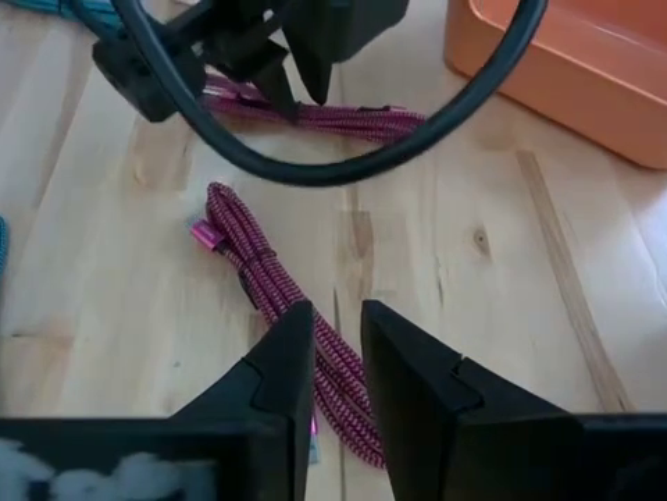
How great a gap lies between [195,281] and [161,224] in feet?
0.145

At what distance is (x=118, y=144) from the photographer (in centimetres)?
28.4

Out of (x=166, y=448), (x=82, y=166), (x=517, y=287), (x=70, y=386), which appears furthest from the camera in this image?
(x=82, y=166)

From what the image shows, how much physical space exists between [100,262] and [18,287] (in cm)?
4.4

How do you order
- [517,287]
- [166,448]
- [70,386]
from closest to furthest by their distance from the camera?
[166,448]
[70,386]
[517,287]

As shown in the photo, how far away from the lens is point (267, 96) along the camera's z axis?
258 mm

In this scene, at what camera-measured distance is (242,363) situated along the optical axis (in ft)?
0.240

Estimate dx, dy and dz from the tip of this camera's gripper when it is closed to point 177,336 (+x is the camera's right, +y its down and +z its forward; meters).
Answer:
(-0.081, 0.024, 0.111)

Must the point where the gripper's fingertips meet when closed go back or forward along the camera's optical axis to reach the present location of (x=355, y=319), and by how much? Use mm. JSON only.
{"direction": "forward", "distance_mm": 121}

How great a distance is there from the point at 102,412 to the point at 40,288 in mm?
79

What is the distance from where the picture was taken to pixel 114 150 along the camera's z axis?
281 millimetres

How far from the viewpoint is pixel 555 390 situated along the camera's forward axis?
218 mm

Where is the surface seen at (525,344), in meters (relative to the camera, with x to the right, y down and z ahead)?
(0.094, 0.046, 0.229)

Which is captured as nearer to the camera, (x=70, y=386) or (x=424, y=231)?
(x=70, y=386)

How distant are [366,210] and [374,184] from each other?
0.069 ft

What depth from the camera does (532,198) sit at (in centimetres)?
27.8

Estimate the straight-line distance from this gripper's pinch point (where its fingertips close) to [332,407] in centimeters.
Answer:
10.8

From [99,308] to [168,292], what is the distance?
36 mm

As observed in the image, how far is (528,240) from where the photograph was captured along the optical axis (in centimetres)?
26.2

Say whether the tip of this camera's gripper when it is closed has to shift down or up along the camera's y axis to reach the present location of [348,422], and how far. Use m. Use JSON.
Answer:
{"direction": "down", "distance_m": 0.057}

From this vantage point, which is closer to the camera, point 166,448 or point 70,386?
point 166,448

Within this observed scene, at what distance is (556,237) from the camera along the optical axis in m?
0.264

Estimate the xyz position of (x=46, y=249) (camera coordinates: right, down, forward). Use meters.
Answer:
(-0.161, 0.000, 0.241)

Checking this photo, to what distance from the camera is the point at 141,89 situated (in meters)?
0.180

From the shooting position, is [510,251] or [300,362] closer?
[300,362]

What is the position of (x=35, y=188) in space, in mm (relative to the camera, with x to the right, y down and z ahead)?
(-182, -38, 262)

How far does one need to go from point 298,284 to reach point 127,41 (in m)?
0.137
